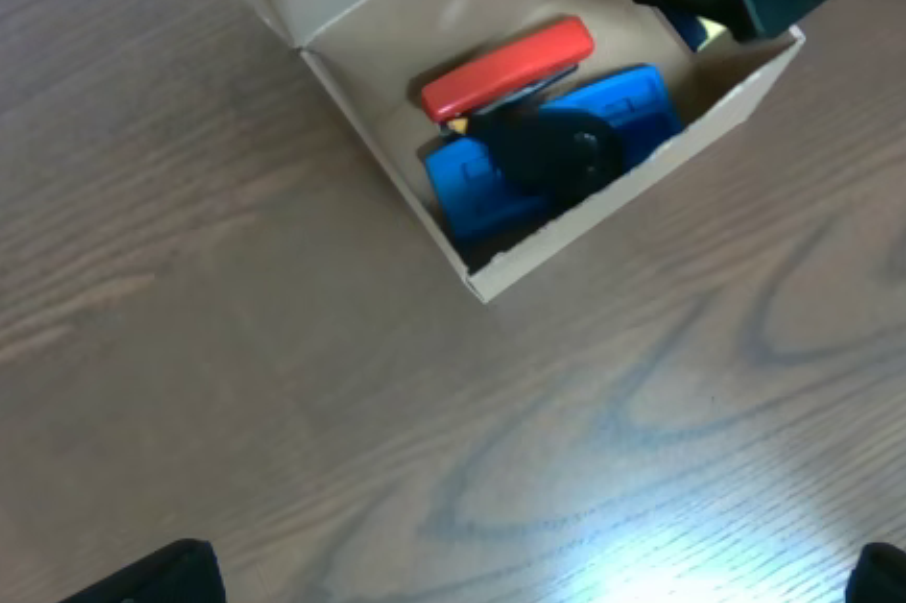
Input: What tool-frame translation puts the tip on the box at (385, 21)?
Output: 7.2cm to the left, 6.6cm up and 31.0cm forward in the gripper frame.
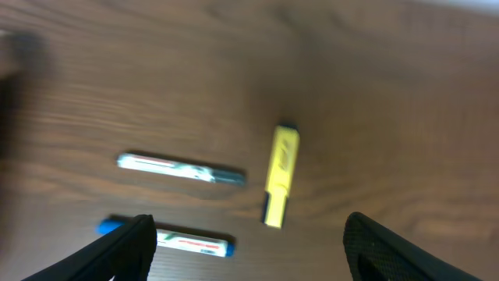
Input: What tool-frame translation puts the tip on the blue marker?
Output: 3.3cm to the left, 13.5cm down and 11.6cm forward in the gripper frame.
